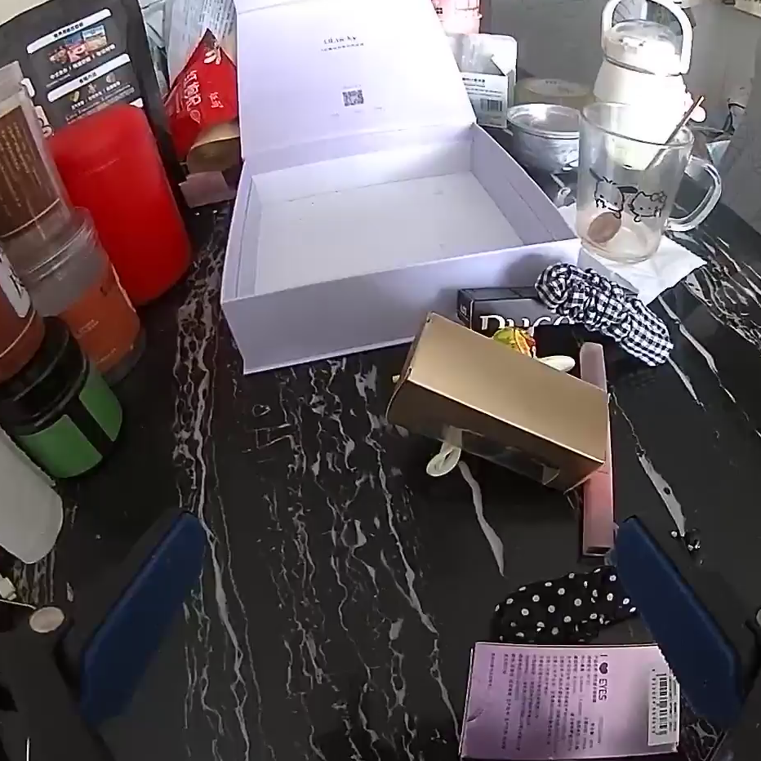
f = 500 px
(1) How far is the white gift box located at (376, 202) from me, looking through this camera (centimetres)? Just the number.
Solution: 43.7
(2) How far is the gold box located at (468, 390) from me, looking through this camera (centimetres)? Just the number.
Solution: 21.3
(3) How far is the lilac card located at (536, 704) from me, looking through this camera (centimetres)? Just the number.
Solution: 15.7
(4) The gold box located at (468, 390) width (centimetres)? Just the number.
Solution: 5.1
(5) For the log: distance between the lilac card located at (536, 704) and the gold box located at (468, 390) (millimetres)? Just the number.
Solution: 135
